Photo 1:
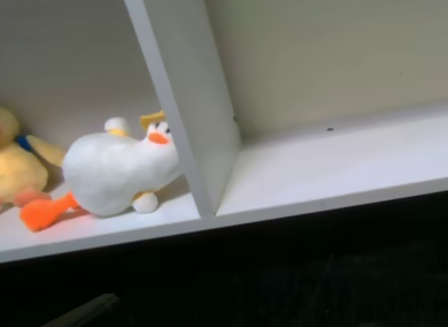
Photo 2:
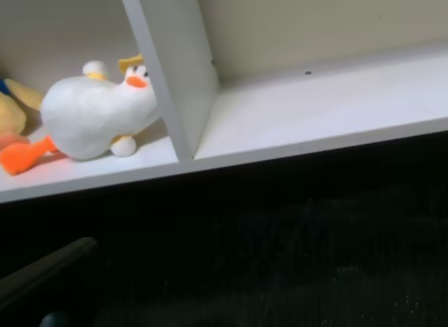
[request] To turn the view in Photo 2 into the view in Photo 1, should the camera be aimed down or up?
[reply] up
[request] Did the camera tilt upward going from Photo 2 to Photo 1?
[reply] yes
